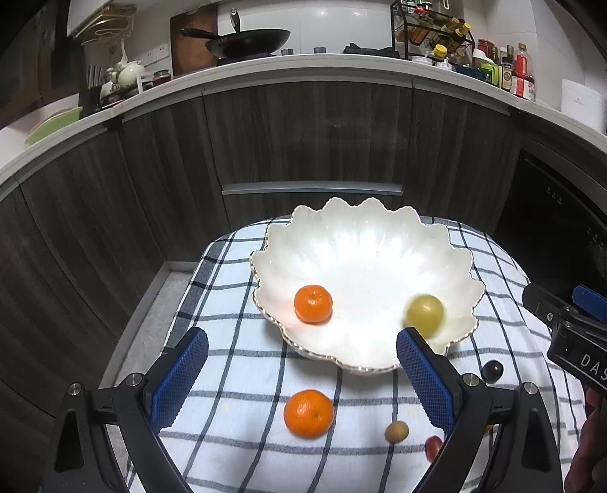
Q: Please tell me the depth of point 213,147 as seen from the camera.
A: 0.671 meters
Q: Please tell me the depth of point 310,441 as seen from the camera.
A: 0.171 meters
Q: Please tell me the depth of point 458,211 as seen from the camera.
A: 0.720 meters
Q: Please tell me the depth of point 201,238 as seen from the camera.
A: 0.902 meters
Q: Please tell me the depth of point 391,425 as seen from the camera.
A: 0.166 meters
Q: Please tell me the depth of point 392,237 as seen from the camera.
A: 0.367 meters
